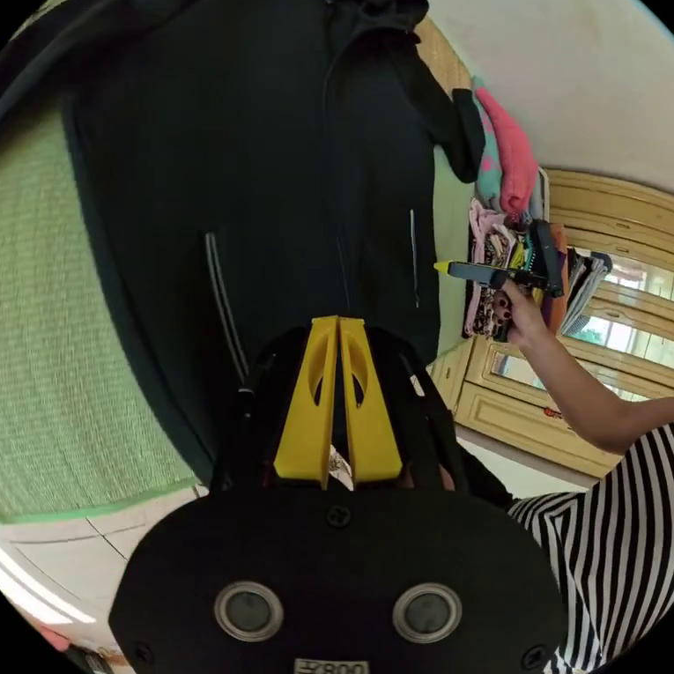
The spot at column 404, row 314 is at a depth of 15.1 inches.
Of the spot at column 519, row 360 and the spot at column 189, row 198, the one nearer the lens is the spot at column 189, row 198.
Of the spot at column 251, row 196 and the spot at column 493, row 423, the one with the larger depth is the spot at column 493, row 423.
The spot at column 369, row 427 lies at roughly 2.9 inches from the camera.
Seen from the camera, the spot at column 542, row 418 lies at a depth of 42.6 inches.
